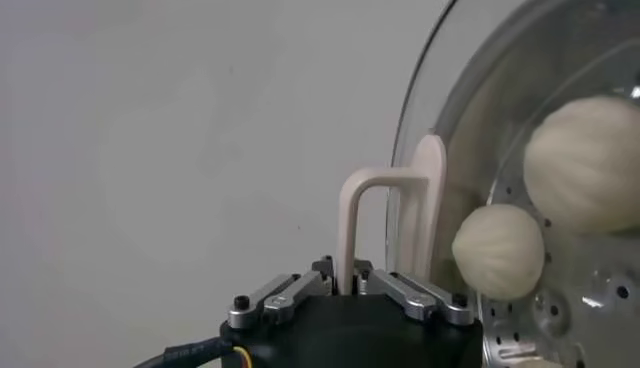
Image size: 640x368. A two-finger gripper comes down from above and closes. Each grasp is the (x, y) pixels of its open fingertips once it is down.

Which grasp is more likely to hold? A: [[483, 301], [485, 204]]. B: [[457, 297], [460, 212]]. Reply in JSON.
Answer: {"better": "A", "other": "misses"}

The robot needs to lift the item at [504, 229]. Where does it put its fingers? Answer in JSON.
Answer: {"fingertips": [[486, 205], [502, 310]]}

